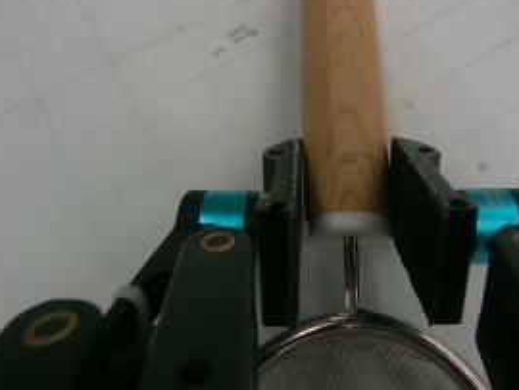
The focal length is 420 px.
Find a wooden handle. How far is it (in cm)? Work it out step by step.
Pixel: (345, 121)
Opposite edges: (304, 76), (379, 73)
Size in pixels = sqrt((379 - 304)**2 + (76 - 73)**2) = 75 px
Actual size ~ 1.8 cm
Distance from the camera = focal length * actual size / size in pixels = 420 * 1.8 / 75 = 10.1 cm
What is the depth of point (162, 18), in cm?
13.5
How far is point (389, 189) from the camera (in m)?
0.09
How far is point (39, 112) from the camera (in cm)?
12.3
